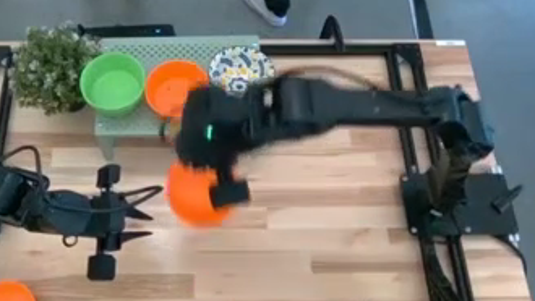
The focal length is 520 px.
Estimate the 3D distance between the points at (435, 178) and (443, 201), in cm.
4.2
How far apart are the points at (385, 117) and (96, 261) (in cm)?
47.4
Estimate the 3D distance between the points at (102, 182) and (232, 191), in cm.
22.6
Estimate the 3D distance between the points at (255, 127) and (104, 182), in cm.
31.2
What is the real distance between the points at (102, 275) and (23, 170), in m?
0.200
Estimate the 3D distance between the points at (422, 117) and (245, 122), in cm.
21.7
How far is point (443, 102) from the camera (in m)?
0.634
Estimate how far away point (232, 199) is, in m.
0.744
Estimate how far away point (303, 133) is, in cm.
62.4
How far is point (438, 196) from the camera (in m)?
0.894
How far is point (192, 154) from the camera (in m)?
0.709
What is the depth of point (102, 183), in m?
0.842
